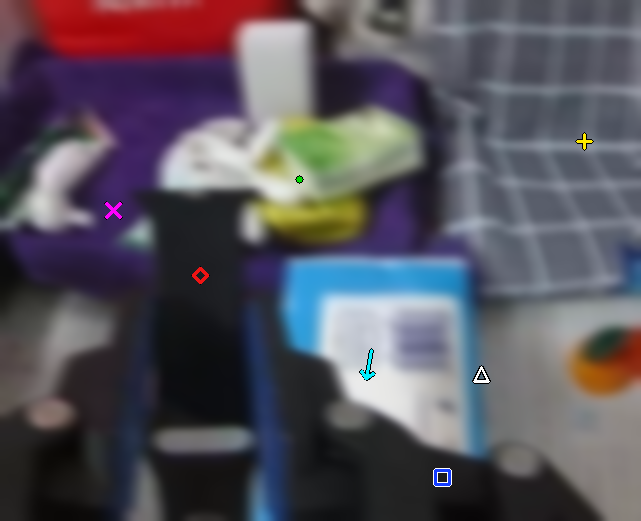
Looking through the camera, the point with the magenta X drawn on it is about 37 cm away.
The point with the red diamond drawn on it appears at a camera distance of 12 cm.
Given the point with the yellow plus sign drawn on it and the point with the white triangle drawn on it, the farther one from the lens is the point with the yellow plus sign drawn on it.
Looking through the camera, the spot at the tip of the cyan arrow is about 23 cm away.
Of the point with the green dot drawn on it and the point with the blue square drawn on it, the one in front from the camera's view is the point with the blue square drawn on it.
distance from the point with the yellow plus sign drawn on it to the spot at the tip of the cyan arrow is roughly 27 cm
